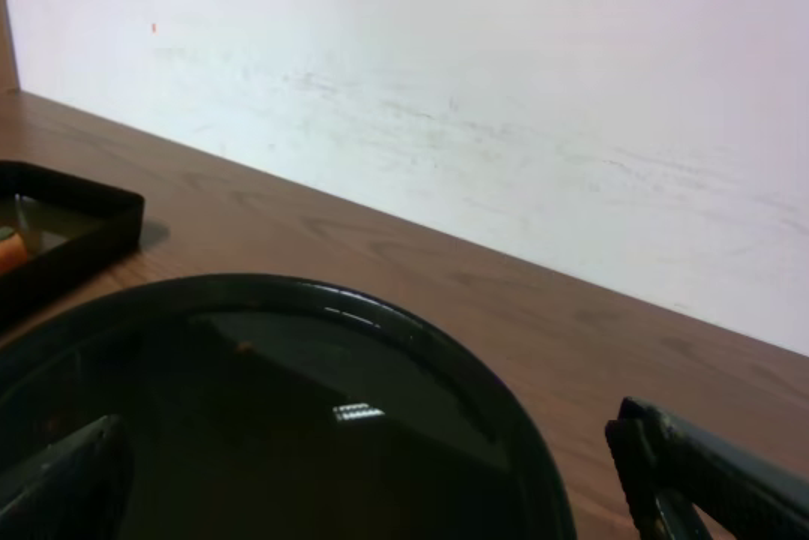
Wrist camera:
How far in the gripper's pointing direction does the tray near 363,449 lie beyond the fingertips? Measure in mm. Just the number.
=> 163
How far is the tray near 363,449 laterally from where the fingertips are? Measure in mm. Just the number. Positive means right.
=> +2
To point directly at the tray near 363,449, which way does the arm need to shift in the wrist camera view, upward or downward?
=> down
